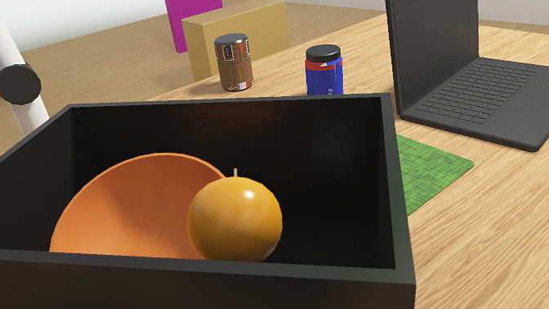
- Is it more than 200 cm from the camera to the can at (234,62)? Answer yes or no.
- no
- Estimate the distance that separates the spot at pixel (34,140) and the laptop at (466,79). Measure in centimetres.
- 75.2 cm
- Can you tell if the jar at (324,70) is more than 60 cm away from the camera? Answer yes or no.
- yes
